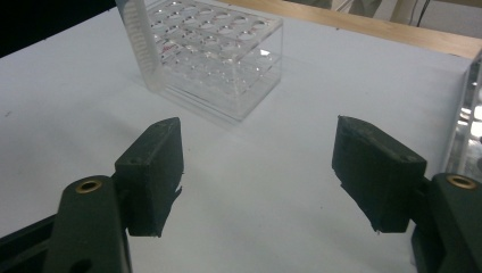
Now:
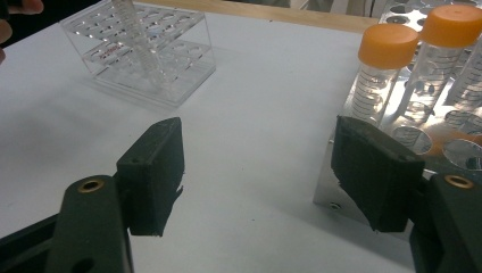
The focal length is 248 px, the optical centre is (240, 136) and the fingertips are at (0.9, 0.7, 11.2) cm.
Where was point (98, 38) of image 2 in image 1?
[164, 38]
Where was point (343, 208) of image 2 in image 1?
out of view
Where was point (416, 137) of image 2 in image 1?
out of view
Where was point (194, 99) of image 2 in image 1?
[258, 114]
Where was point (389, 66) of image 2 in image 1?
out of view
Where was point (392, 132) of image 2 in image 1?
out of view
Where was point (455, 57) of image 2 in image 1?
out of view
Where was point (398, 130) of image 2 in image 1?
out of view
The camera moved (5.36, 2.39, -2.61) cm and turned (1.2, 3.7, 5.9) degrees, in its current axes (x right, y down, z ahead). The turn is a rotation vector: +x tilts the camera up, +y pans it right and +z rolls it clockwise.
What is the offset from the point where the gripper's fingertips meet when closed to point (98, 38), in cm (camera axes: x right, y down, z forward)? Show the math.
In image 1: (164, 38)
Lens distortion: small
Corrected for the turn = (164, 38) rotated by (-1.2, -3.7, -5.9) degrees = (137, 51)
Shift in x = 137 - 98 = 39 px
Pixels from centre = 137 - 240 = -103 px
Depth = (focal length · move right - pixels from centre · move ahead) / shift = (248 · 5.36 - (-103) · (-2.61)) / 39 = (1329.28 - 268.83) / 39 = 1060.45 / 39 = 27.2 cm
Right of the camera ≈ -15.8 cm
Down from the camera ≈ -10.9 cm
From the fingertips = (right, down, depth) - fingertips = (-15.8, -10.9, 27.2) - (0.9, 0.7, 11.2) = (-16.7, -11.6, 16.0) cm
Between the fingers? no
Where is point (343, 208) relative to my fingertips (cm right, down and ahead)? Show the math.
In image 1: out of view, so can't triangulate
Estimated depth ≈ 17.4 cm
Right of the camera = (x - centre x) · depth / focal length = (343 - 240) · 17.4 / 248 = 7.2 cm
Down from the camera = (y - centre y) · depth / focal length = (208 - 136) · 17.4 / 248 = 5.1 cm
From the fingertips = (right, down, depth) - fingertips = (7.2, 5.1, 17.4) - (0.9, 0.7, 11.2) = (6.3, 4.4, 6.2) cm
Between the fingers? no
